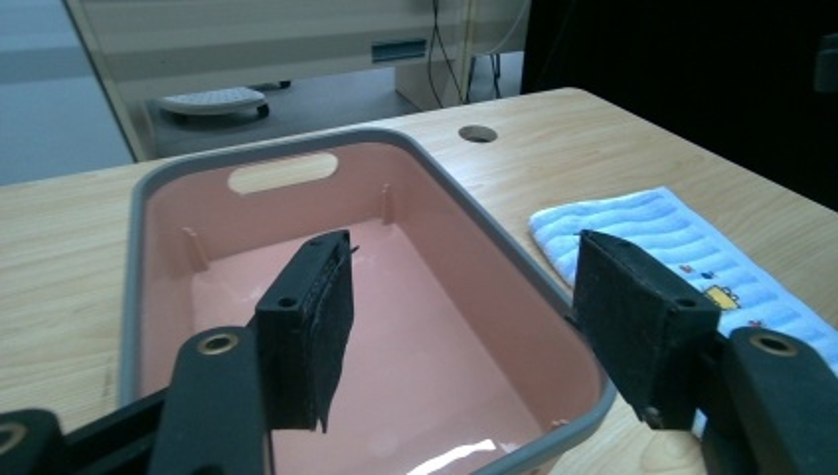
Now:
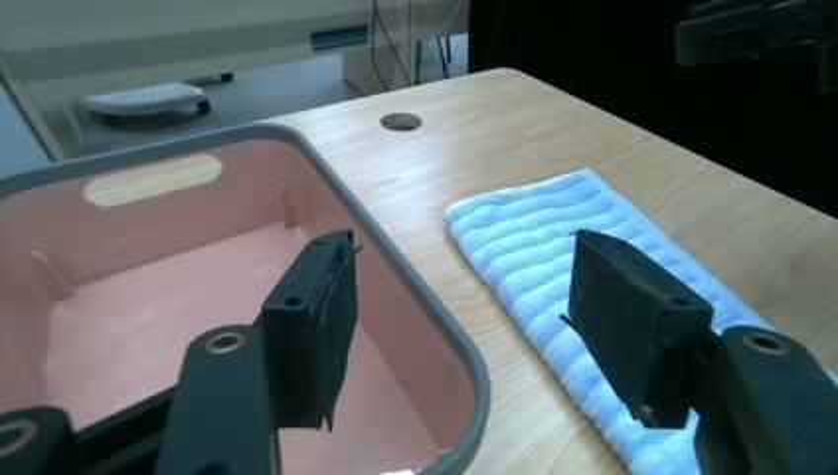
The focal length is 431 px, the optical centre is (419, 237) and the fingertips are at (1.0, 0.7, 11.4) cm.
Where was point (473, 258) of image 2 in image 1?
[558, 262]
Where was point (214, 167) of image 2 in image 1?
[331, 164]
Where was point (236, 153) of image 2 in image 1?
[351, 153]
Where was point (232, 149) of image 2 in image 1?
[348, 149]
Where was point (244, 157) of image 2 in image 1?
[357, 157]
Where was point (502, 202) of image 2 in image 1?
[583, 214]
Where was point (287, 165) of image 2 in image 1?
[395, 166]
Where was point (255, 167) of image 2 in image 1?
[366, 166]
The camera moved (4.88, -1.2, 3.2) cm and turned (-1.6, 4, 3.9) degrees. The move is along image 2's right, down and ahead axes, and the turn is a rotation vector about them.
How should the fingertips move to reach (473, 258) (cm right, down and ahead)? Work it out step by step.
Match in image 1: (558, 262)
Lens distortion: small
With the camera's turn undone = (558, 262) rotated by (1.6, -4, -3.9) degrees = (526, 241)
Parallax in x = 526 - 473 = 53 px
Pixels from centre = 526 - 419 = 107 px
Depth = (focal length * move right - pixels from centre * move ahead) / parallax = (431 * 4.88 - 107 * 3.2) / 53 = (2103.28 - 342.4) / 53 = 1760.88 / 53 = 33.2 cm
Right of the camera = (x - centre x) * depth / focal length = (473 - 419) * 33.2 / 431 = 4.2 cm
Down from the camera = (y - centre y) * depth / focal length = (258 - 237) * 33.2 / 431 = 1.6 cm
From the fingertips = (right, down, depth) - fingertips = (4.2, 1.6, 33.2) - (1.0, 0.7, 11.4) = (3.2, 0.9, 21.8) cm
Would the fingertips close on that exact spot? no
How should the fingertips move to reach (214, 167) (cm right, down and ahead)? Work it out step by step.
Match in image 1: (331, 164)
Lens distortion: small
With the camera's turn undone = (331, 164) rotated by (1.6, -4, -3.9) degrees = (293, 158)
Parallax in x = 293 - 214 = 79 px
Pixels from centre = 293 - 419 = -126 px
Depth = (focal length * move right - pixels from centre * move ahead) / parallax = (431 * 4.88 - (-126) * 3.2) / 79 = (2103.28 - (-403.2)) / 79 = 2506.48 / 79 = 31.7 cm
Right of the camera ~ -15.2 cm
Down from the camera ~ -5.2 cm
From the fingertips = (right, down, depth) - fingertips = (-15.2, -5.2, 31.7) - (1.0, 0.7, 11.4) = (-16.2, -5.9, 20.3) cm
Would the fingertips close on that exact spot? no
